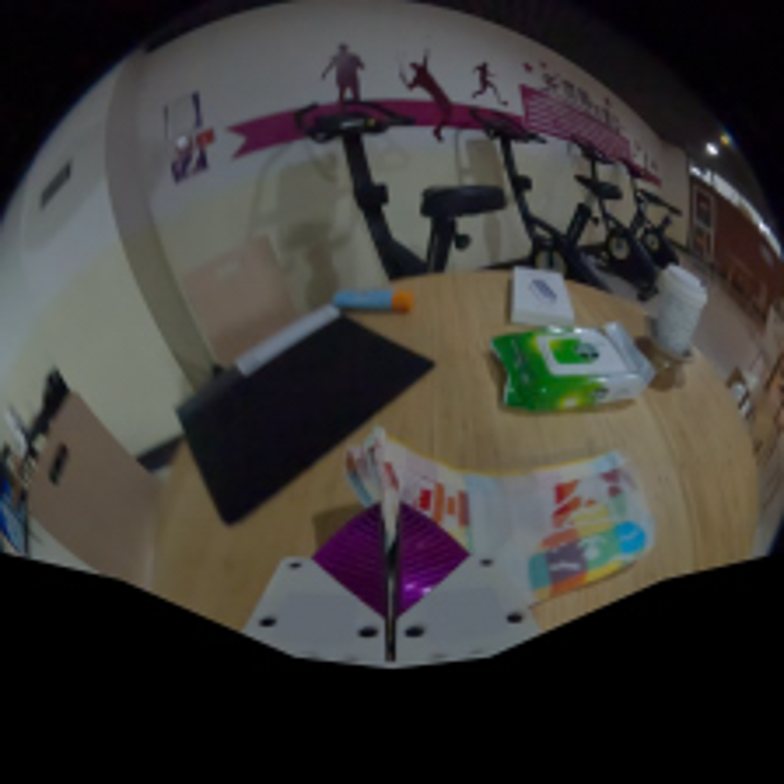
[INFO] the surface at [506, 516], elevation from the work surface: 0.8 inches.
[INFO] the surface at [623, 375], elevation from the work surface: 1.6 inches.
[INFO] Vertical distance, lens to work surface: 10.3 inches.
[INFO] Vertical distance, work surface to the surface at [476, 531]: 0.8 inches.
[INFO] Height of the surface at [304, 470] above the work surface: 0.0 inches.
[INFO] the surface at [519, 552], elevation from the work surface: 0.9 inches.
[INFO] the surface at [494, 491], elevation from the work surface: 0.7 inches.
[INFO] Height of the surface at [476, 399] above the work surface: 0.0 inches.
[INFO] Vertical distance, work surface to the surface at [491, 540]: 0.9 inches.
